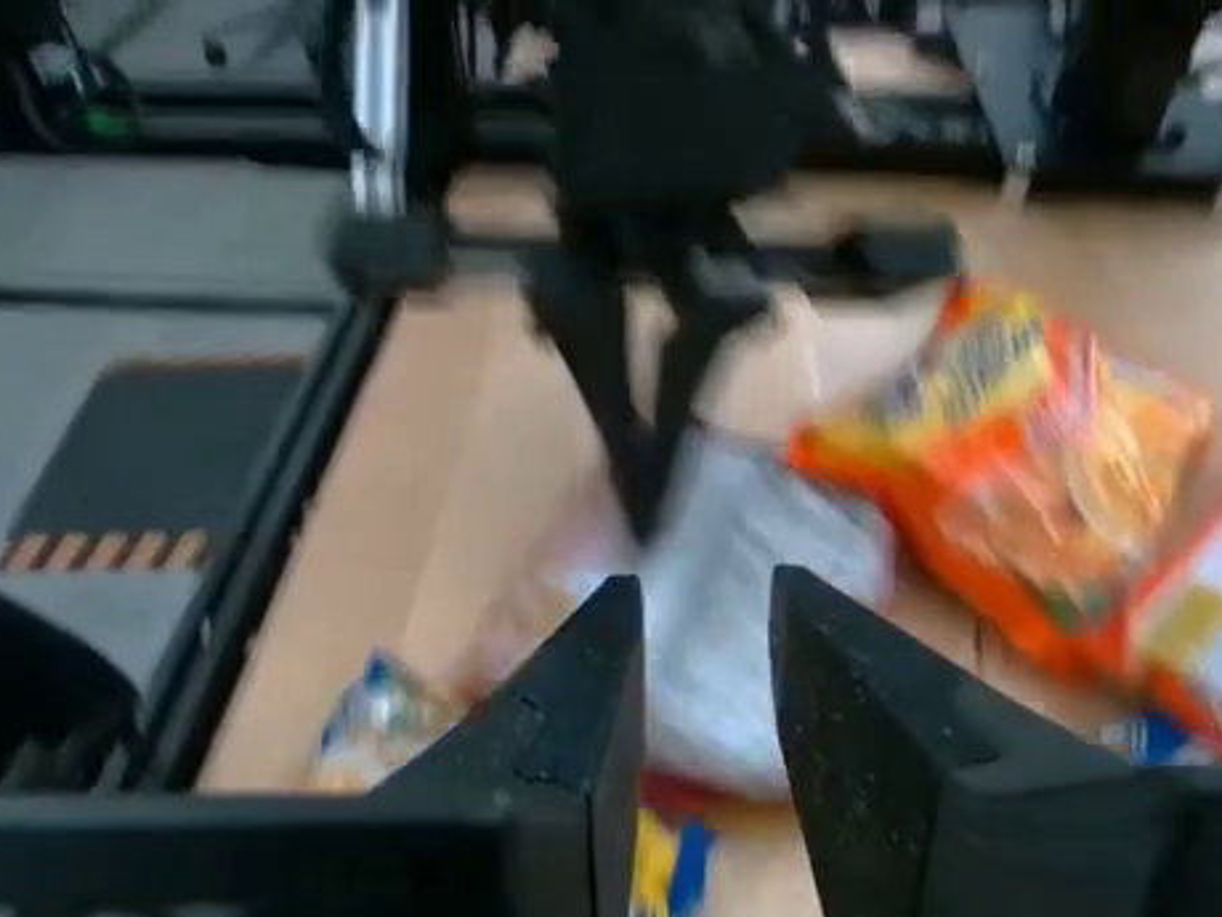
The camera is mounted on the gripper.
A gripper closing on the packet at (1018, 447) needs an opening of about 9.8 cm.
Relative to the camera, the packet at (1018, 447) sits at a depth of 27.9 cm.
